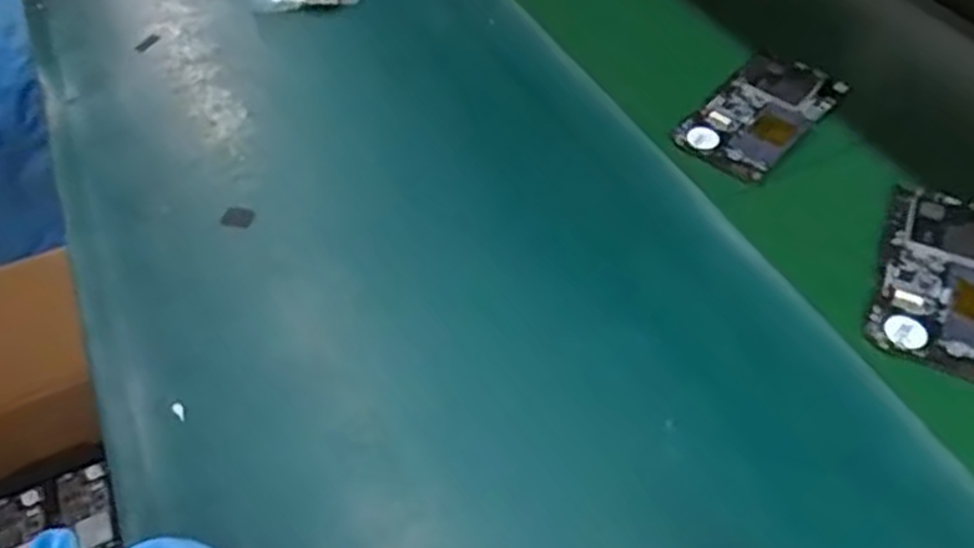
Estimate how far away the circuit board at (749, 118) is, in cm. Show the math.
Edge pixels: (672, 137), (848, 87)
True size ~ 12.4 cm
Size in the image = sqrt((848 - 672)**2 + (137 - 87)**2) = 183 px
Focal length ~ 850 px
Depth = focal length * true size / size in the image = 850 * 12.4 / 183 = 57.6 cm
